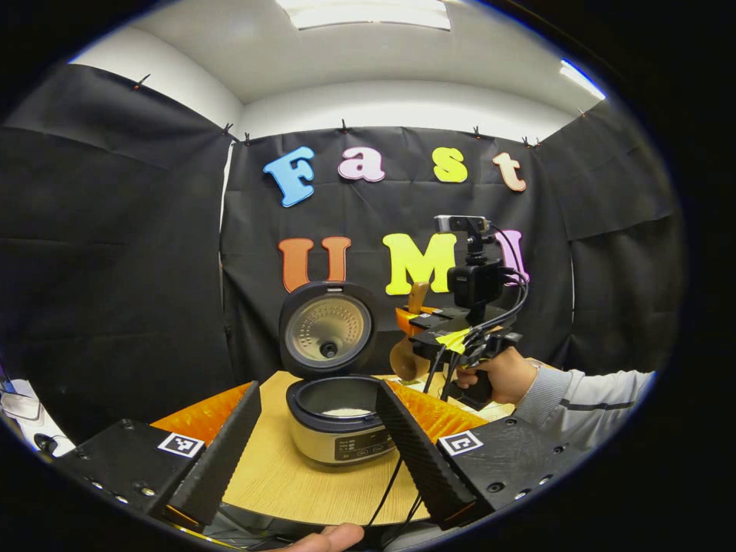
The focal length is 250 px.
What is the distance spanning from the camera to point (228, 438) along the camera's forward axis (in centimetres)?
7.1

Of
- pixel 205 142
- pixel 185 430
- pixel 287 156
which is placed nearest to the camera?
pixel 185 430

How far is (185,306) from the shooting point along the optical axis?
28.33 inches

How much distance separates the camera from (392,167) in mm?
1061

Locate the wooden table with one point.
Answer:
(287, 479)

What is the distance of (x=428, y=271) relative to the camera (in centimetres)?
98.6

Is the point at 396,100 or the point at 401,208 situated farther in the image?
the point at 396,100

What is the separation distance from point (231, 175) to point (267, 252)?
512mm

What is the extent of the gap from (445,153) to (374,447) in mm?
1348

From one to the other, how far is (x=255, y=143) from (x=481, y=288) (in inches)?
51.10

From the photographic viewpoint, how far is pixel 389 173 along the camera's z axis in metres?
1.055

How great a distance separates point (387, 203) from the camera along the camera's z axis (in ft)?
3.393

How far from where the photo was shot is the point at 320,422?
0.319m

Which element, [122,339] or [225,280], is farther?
[225,280]

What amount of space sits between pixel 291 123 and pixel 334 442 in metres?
1.804

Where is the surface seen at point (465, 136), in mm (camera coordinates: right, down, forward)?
(590, -865, 1080)

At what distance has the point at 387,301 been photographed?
0.962 meters

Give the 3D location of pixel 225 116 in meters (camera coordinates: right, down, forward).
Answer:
(-0.948, -1.335, 1.165)
